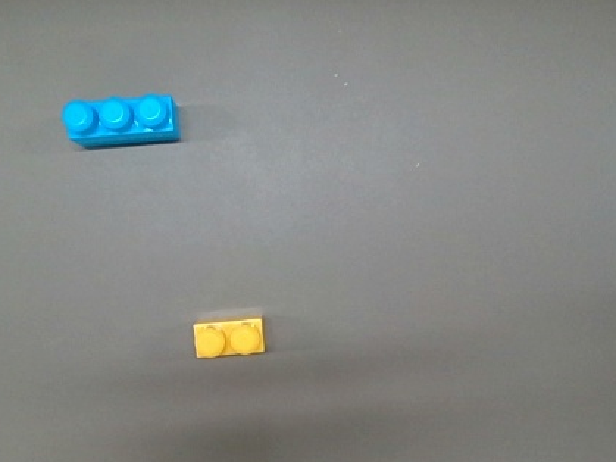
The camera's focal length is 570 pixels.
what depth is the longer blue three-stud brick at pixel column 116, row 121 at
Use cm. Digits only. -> 48.8
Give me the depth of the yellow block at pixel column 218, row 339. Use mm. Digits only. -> 510
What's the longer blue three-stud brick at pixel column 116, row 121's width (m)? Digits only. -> 0.041
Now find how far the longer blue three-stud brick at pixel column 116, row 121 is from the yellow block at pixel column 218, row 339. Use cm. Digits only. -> 20.8
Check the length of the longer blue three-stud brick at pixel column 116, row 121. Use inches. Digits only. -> 3.7
